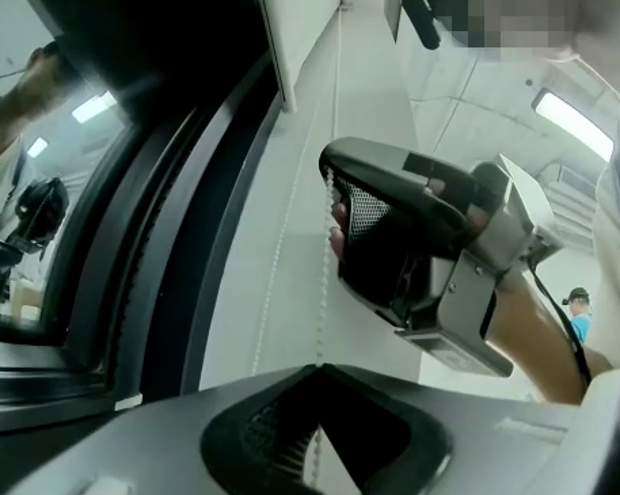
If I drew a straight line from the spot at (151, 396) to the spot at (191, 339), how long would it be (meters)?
0.080 metres
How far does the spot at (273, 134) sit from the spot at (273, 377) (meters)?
0.334 metres
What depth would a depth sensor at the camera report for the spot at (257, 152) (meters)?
0.275 metres
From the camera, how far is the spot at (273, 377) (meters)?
0.085 metres
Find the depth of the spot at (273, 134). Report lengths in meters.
0.311 metres
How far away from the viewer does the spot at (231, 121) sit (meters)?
0.278 metres
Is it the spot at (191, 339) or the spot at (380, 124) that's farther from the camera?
the spot at (380, 124)
